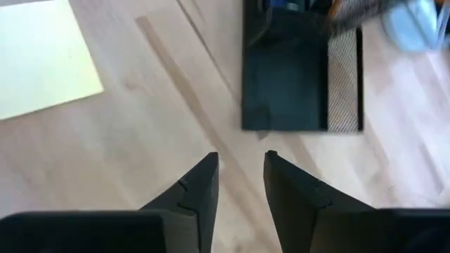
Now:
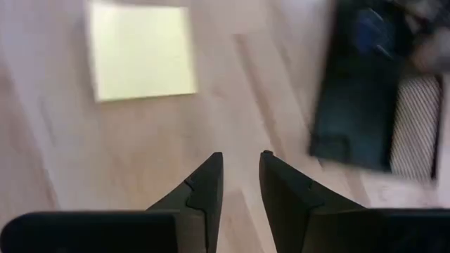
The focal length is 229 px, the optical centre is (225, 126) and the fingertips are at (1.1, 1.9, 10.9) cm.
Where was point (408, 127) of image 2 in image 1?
[338, 85]
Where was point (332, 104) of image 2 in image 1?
[258, 73]
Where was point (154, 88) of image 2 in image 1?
[51, 96]
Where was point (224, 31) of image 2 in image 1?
[126, 15]
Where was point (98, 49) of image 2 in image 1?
out of view
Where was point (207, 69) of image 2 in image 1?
[113, 63]
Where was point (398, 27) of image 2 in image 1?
out of view
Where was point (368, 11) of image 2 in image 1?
out of view
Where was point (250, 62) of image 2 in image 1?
[162, 45]
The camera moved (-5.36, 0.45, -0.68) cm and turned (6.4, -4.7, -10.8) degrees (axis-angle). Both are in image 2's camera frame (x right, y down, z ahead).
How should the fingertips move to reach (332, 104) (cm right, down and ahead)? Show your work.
In image 1: (258, 73)
Lens distortion: small
With the camera's turn undone = (258, 73) rotated by (-6.4, 4.7, 10.8) degrees = (284, 107)
Shift in x = 284 - 332 = -48 px
Pixels from centre = 284 - 225 = 59 px
Depth = (focal length · move right - pixels from centre · move ahead) / shift = (229 · (-5.36) - 59 · (-0.68)) / (-48) = (-1227.44 - (-40.12)) / (-48) = -1187.32 / (-48) = 24.7 cm
Right of the camera ≈ 11.8 cm
Down from the camera ≈ -2.5 cm
From the fingertips = (right, down, depth) - fingertips = (11.8, -2.5, 24.7) - (1.1, 1.9, 10.9) = (10.7, -4.4, 13.8) cm
Is that point where the fingertips would close? no
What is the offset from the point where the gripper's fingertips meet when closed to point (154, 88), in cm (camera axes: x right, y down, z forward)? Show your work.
In image 1: (51, 96)
Lens distortion: small
With the camera's turn undone = (51, 96) rotated by (-6.4, 4.7, 10.8) degrees = (87, 94)
Shift in x = 87 - 154 = -67 px
Pixels from centre = 87 - 225 = -138 px
Depth = (focal length · move right - pixels from centre · move ahead) / shift = (229 · (-5.36) - (-138) · (-0.68)) / (-67) = (-1227.44 - 93.84) / (-67) = -1321.28 / (-67) = 19.7 cm
Right of the camera = (x - centre x) · depth / focal length = (154 - 225) · 19.7 / 229 = -6.1 cm
Down from the camera = (y - centre y) · depth / focal length = (88 - 126) · 19.7 / 229 = -3.3 cm
From the fingertips = (right, down, depth) - fingertips = (-6.1, -3.3, 19.7) - (1.1, 1.9, 10.9) = (-7.2, -5.2, 8.8) cm
Is that point where the fingertips would close? no
